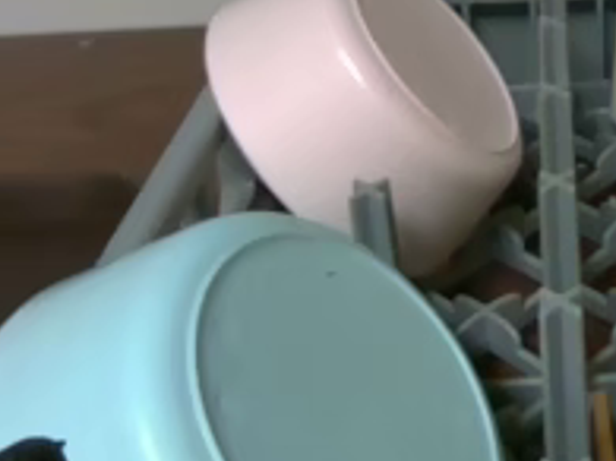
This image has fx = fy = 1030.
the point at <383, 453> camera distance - 8.5 in
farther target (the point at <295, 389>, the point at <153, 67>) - The point at <153, 67>
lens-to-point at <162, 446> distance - 7.4 in
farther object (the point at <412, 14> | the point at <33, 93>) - The point at <33, 93>
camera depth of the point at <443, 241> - 13.6 in
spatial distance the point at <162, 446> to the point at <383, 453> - 1.9 in
